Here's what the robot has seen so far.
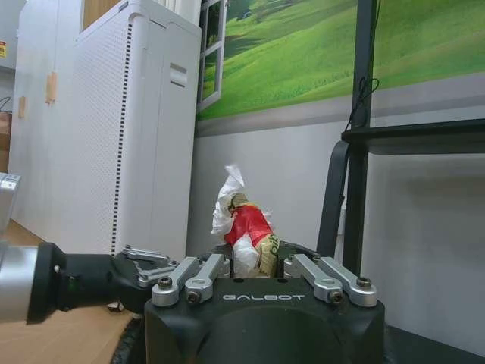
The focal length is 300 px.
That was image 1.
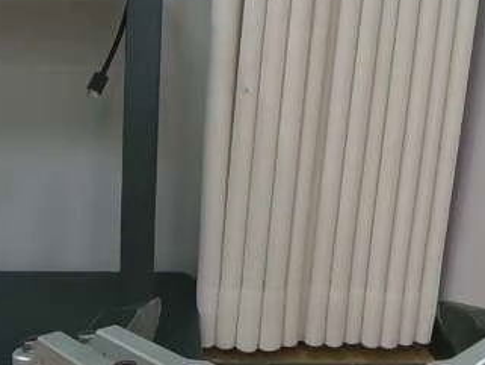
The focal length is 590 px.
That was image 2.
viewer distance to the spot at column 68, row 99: 94.2 cm
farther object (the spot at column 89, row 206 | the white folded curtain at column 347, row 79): The spot at column 89, row 206
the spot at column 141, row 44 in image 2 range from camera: 69.1 cm
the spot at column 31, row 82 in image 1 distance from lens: 196.9 cm
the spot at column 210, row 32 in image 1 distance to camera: 149.6 cm
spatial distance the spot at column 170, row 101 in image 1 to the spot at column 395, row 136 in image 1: 75.0 cm
